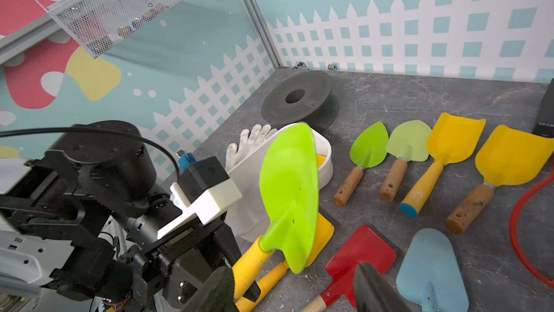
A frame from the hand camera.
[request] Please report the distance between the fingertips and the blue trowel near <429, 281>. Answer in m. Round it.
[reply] 0.26m
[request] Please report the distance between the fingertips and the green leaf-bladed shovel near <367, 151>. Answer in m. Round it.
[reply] 0.37m
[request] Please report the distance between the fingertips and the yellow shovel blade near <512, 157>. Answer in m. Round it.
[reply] 0.39m
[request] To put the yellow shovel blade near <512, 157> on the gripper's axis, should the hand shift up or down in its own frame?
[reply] down
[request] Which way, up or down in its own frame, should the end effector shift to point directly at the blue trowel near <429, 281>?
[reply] down
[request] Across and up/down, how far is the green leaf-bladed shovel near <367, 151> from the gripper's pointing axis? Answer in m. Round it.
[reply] 0.15m to the right; 0.08m down
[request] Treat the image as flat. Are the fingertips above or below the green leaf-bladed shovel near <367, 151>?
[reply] below
